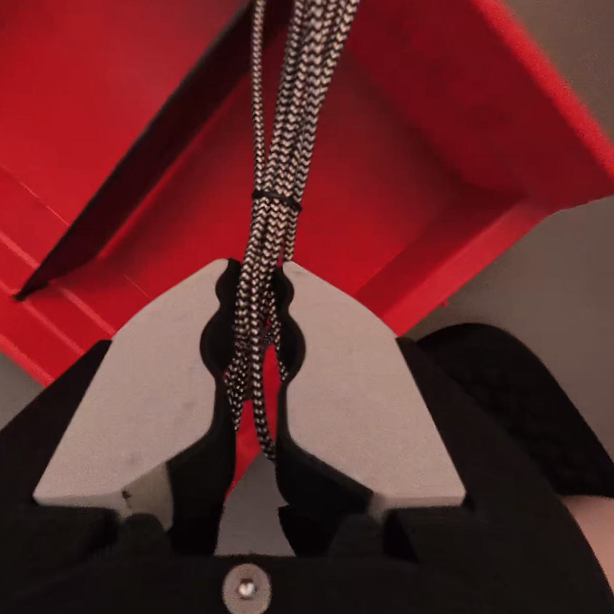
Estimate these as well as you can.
Along the viewing direction, how far away is the surface at (x=413, y=328)? A rough figure will do. Tell me briefly. Answer: Roughly 0.28 metres from the viewpoint.
Along the viewing direction, how far away is the surface at (x=598, y=448)? A rough figure will do. Tell me briefly. Answer: Roughly 0.29 metres from the viewpoint.
Along the viewing direction, how far away is the surface at (x=119, y=373)? A rough figure will do. Tell me briefly. Answer: Roughly 0.08 metres from the viewpoint.
Along the viewing direction, how far away is the surface at (x=181, y=471)? A rough figure will do. Tell me briefly. Answer: Roughly 0.07 metres from the viewpoint.
